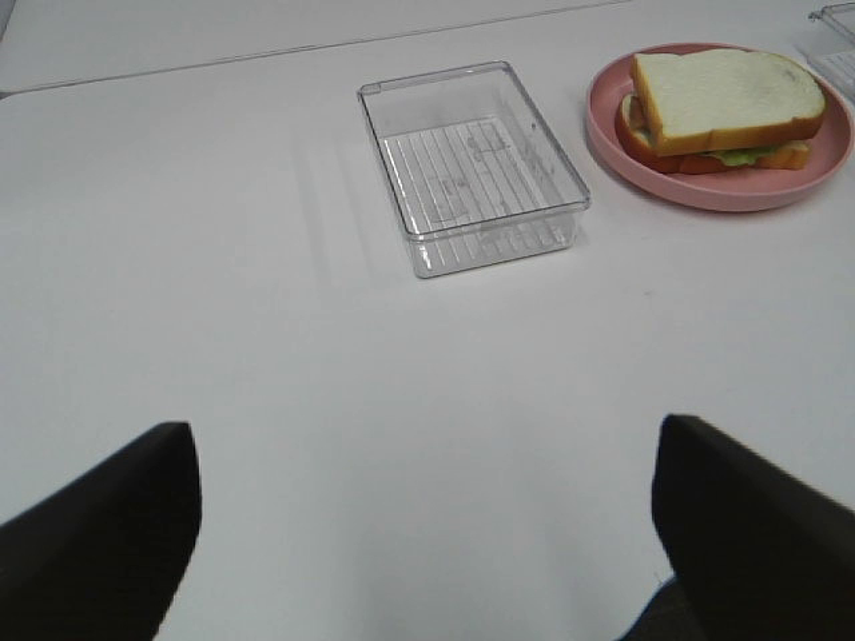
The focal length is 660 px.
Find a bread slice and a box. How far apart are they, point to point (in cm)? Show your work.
Bread slice: pixel (714, 99), depth ≈ 51.7 cm
Box: pixel (485, 187), depth ≈ 53.9 cm
Gap across the image ≈ 18.6 cm
Depth gap = 53.9 - 51.7 = 2.2 cm
Distance = √(gap across the image² + depth gap²) = √(18.6² + 2.2²) = 18.7 cm
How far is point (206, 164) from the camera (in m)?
0.568
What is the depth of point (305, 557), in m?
0.350
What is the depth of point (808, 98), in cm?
51.3
